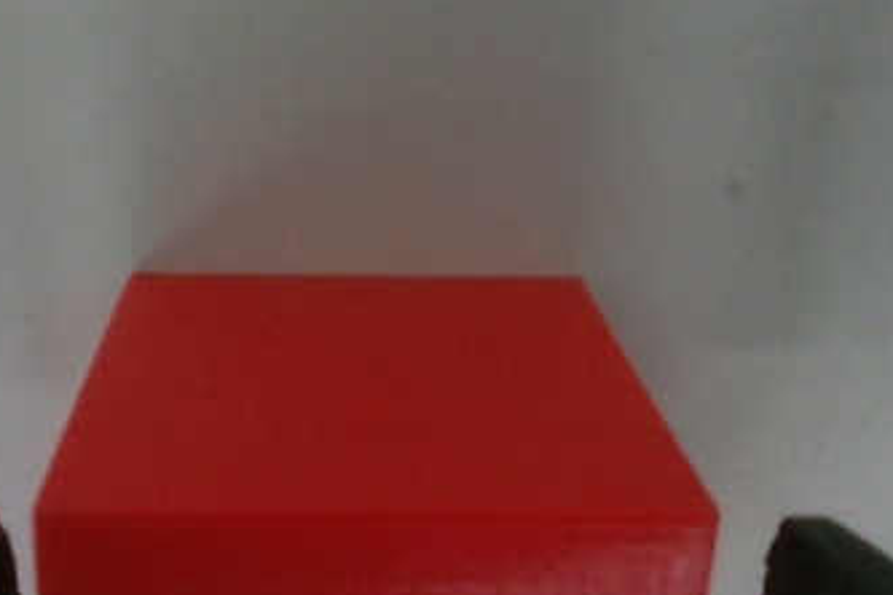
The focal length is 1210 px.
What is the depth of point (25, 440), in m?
0.150
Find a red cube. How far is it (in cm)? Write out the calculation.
Position in the image: (376, 502)
Opposite edges: (36, 518), (717, 518)
Size in pixels = 717 - 36 = 681 px
Physical size ≈ 5.4 cm
Distance from the camera = focal length · physical size / size in pixels = 1210 · 5.4 / 681 = 9.6 cm
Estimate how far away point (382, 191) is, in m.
0.140
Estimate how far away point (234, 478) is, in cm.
10.0
